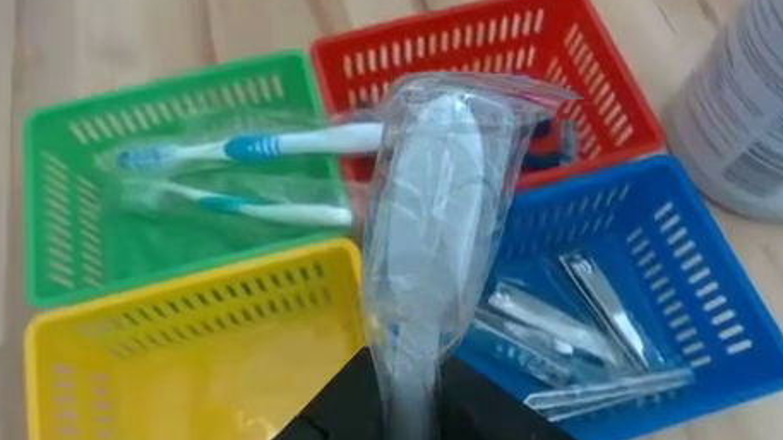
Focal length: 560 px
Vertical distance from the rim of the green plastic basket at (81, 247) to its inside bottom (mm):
55 mm
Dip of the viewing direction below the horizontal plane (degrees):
63 degrees
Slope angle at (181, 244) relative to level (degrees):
0 degrees
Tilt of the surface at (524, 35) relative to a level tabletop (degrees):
78 degrees
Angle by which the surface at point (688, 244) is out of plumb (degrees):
15 degrees
